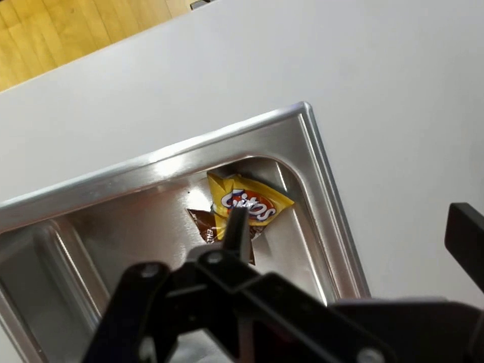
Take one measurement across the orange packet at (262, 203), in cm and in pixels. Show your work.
Real span ≈ 10.5 cm
Edges: (211, 207), (293, 201)
Span in the image = √((293 − 211)² + (207 − 201)²) = 82 px
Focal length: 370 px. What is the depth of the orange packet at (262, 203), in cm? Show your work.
Distance from the camera = focal length × real span ÷ span in the image = 370 × 10.5 ÷ 82 = 47.4 cm
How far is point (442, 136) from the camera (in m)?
0.340
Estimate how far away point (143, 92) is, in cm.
37.2
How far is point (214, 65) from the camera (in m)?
0.353
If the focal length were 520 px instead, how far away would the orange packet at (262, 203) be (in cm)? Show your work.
Distance from the camera = focal length × real span ÷ span in the image = 520 × 10.5 ÷ 82 = 66.6 cm
